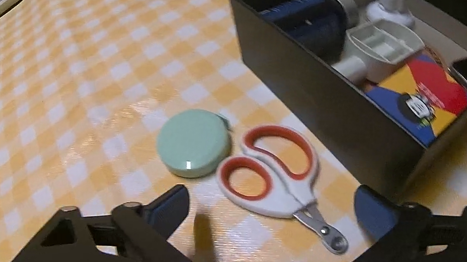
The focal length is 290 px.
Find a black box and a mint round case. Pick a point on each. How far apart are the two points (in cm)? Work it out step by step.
Black box: pixel (311, 79), depth ≈ 16.1 cm
Mint round case: pixel (193, 143), depth ≈ 18.1 cm
Offset across the image ≈ 8.1 cm
Depth offset = 18.1 - 16.1 = 2.0 cm
Distance = sqrt(offset across the image^2 + depth offset^2) = sqrt(8.1^2 + 2.0^2) = 8.3 cm
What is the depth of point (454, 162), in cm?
16.5
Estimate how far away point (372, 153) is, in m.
0.142
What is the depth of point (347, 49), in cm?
20.6
